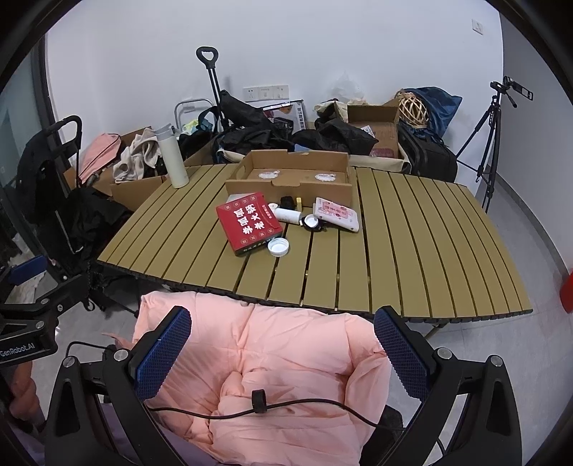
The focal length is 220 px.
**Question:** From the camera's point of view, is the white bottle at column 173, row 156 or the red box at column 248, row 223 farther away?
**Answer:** the white bottle

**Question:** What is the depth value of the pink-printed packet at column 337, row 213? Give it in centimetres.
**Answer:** 46.7 centimetres

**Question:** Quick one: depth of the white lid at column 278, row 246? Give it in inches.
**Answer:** 17.1 inches

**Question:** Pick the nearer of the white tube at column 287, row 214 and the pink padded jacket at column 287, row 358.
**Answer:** the pink padded jacket

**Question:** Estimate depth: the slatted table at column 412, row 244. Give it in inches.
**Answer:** 16.6 inches

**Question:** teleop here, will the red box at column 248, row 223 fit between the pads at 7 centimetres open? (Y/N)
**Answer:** N

